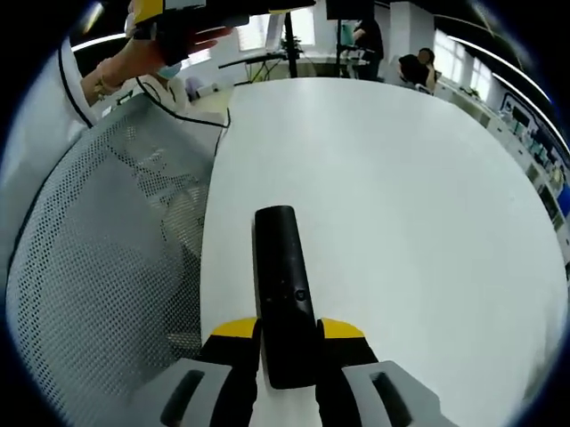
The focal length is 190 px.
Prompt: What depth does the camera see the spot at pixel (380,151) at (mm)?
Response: 240 millimetres

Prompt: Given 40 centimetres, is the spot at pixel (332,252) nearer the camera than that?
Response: yes

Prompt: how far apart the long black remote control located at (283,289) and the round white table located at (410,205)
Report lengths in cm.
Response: 17.0 centimetres

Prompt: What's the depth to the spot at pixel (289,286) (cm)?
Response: 12.5 centimetres

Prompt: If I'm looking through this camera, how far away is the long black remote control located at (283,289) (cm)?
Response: 12.4 centimetres

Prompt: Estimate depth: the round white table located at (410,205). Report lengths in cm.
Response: 18.2 centimetres

